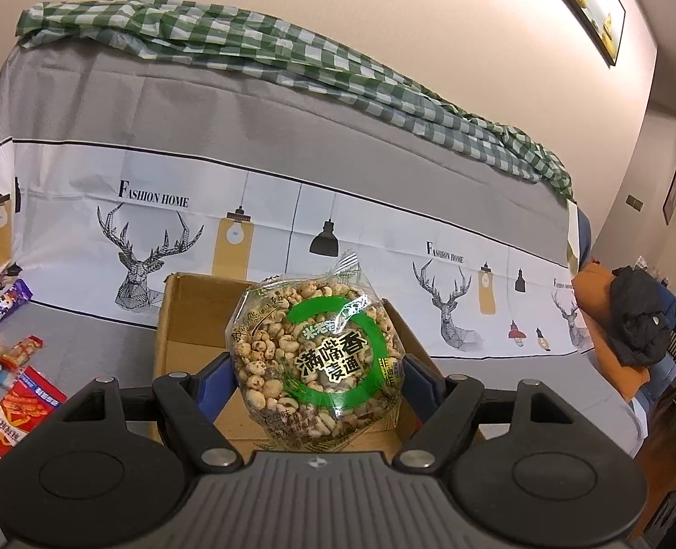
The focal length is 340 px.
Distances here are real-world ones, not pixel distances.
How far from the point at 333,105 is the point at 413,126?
0.620ft

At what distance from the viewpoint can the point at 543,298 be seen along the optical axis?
3.031 ft

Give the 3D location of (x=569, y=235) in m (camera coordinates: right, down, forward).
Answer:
(0.887, -0.150, 1.060)

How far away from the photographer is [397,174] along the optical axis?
67.1 centimetres

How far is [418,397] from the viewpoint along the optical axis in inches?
4.79

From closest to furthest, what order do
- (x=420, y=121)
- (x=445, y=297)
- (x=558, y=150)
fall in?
(x=420, y=121), (x=445, y=297), (x=558, y=150)

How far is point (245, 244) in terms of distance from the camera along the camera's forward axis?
562mm

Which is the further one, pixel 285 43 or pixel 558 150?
pixel 558 150

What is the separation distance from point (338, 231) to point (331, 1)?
0.55 meters

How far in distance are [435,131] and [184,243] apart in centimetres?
56.9

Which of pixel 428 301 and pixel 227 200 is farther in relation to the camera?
pixel 428 301

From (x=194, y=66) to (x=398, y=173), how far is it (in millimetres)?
445

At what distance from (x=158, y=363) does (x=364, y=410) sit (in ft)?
0.55

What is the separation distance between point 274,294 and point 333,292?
27 mm

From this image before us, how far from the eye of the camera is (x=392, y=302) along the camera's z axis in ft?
2.20

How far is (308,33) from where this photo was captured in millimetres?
609

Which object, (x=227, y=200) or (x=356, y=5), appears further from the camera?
(x=356, y=5)

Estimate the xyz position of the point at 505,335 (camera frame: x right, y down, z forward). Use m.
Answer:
(0.427, 0.152, 0.774)

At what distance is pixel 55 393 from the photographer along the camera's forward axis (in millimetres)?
250

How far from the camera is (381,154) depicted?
25.38 inches

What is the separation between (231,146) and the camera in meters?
0.52

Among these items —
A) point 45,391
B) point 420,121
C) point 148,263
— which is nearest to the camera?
point 45,391

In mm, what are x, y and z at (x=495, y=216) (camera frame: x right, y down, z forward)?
(424, -157, 826)
